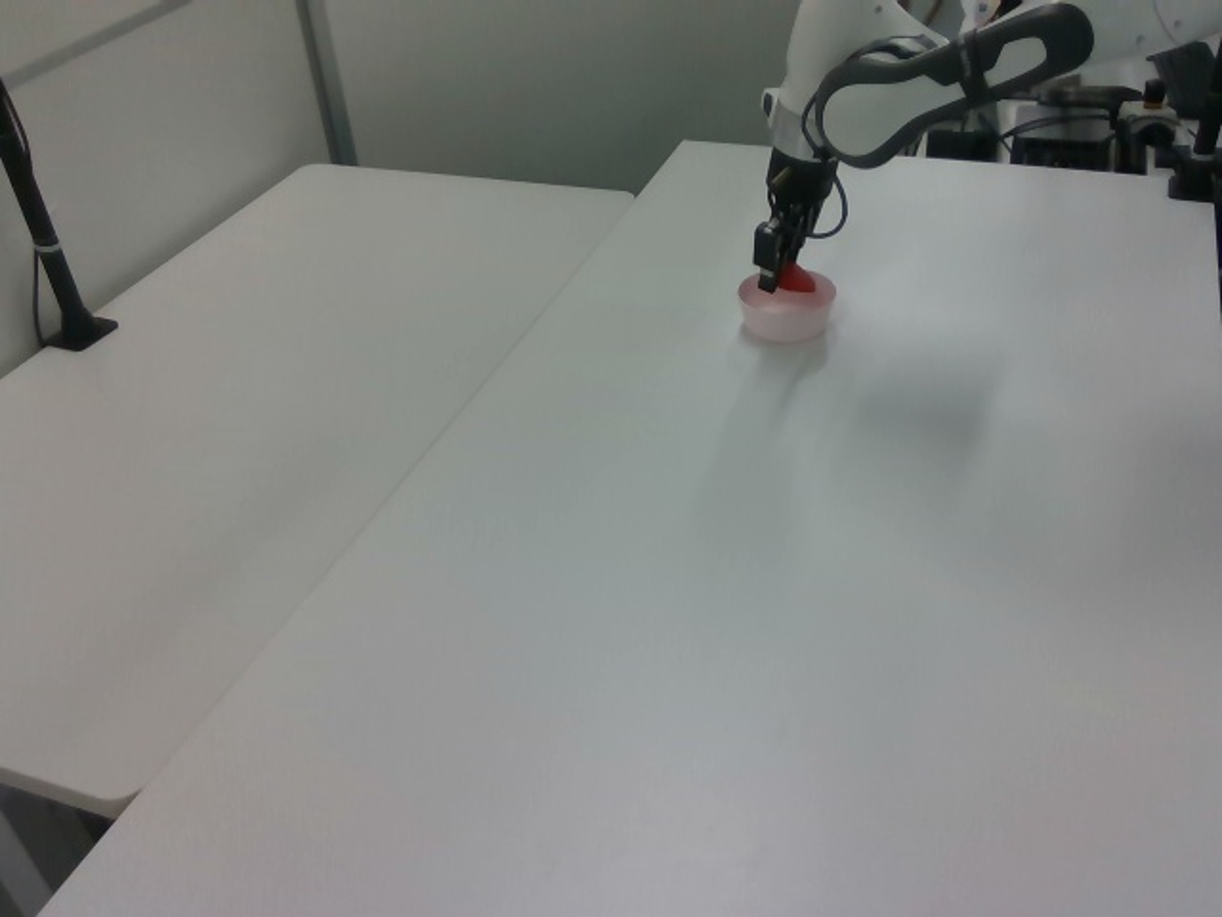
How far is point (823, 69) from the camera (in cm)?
117.6
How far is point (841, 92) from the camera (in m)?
1.090
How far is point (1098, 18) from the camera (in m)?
0.978
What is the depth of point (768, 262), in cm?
133.0
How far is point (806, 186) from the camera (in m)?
1.272
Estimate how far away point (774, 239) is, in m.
1.291
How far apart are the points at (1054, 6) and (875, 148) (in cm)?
19.2
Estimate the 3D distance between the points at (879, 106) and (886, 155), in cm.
5.2
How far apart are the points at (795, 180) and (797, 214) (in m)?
0.053
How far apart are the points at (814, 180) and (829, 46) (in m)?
0.152
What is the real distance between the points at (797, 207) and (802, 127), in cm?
10.8
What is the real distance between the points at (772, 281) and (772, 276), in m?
0.012
